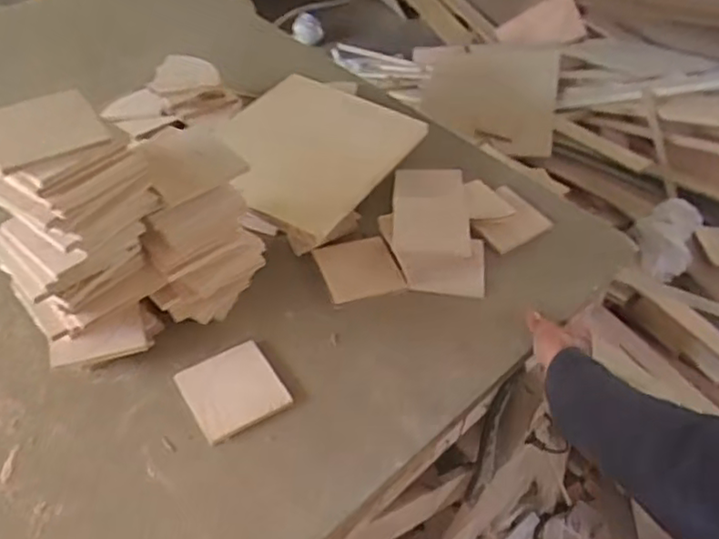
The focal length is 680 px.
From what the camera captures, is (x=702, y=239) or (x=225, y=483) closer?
(x=225, y=483)

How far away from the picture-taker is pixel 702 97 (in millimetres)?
1471

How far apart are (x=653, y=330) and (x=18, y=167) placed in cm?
117.9

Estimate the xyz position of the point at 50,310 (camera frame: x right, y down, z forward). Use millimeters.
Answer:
(-314, 41, 695)

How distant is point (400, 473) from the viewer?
72.1 cm

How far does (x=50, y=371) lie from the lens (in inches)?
30.28

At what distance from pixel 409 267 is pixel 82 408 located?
1.352 feet

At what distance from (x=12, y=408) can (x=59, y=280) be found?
0.194m

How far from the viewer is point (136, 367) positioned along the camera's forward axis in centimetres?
78.0

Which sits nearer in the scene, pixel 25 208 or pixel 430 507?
pixel 25 208

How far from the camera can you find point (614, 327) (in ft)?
4.419

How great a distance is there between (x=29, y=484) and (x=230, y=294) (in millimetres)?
289

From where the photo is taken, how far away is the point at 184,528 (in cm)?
66.4

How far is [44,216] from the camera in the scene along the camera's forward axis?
62.5cm

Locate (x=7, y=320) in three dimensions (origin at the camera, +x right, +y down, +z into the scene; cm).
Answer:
(-42.4, 6.2, 82.4)

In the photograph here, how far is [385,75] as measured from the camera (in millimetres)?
1963

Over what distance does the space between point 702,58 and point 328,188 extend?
0.975m

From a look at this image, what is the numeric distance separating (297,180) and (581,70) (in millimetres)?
922

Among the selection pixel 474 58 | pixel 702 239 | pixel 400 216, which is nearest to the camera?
pixel 400 216

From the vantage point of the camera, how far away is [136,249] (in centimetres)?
70.7

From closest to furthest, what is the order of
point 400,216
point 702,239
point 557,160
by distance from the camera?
point 400,216 < point 702,239 < point 557,160

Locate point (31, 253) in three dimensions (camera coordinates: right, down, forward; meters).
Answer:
(-0.313, -0.015, 0.653)

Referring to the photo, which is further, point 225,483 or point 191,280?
point 191,280
